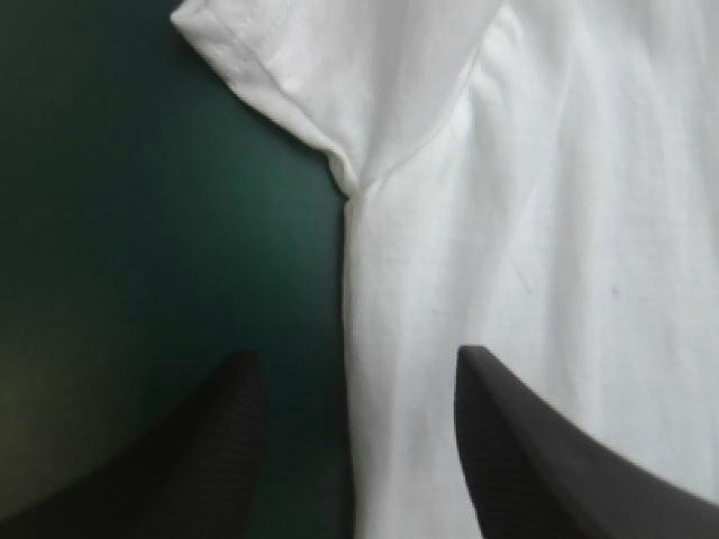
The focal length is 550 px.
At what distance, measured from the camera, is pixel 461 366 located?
0.111m

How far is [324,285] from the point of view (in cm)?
14.8

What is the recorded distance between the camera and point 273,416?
0.471ft

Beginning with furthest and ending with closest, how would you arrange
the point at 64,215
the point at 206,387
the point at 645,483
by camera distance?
the point at 64,215 > the point at 206,387 > the point at 645,483

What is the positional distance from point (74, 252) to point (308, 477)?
8.2cm

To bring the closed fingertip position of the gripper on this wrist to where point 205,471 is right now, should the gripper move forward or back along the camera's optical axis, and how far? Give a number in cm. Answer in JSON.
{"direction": "back", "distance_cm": 3.9}

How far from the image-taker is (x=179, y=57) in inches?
5.75

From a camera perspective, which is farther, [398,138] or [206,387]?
[398,138]

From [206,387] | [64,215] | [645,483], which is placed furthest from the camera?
[64,215]

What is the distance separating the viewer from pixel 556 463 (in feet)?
0.243

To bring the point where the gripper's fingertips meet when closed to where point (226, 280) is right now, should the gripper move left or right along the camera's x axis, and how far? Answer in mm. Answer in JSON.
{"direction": "left", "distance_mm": 35}

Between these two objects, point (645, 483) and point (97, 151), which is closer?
point (645, 483)

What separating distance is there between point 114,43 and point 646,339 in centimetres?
16.8

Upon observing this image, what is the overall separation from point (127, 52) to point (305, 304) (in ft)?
0.262

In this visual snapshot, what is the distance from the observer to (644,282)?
6.47 inches

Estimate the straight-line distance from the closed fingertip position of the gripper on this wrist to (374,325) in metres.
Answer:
0.031

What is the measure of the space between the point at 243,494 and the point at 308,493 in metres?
0.046

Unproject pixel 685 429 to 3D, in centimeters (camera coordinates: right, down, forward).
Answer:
(9.5, 5.4, 16.2)

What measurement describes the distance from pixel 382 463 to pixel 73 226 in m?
0.100

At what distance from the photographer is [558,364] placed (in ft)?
0.515

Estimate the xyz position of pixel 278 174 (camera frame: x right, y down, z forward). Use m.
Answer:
(-0.021, -0.018, 0.148)

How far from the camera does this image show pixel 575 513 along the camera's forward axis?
6.2cm

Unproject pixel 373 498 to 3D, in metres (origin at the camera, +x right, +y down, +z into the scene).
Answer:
(0.005, 0.067, 0.146)

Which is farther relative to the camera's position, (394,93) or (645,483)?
(394,93)

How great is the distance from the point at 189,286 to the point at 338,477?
0.063m

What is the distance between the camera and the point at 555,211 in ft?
0.526

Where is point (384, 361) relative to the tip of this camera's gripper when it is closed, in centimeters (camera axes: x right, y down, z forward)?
(0.6, 0.1, 3.0)
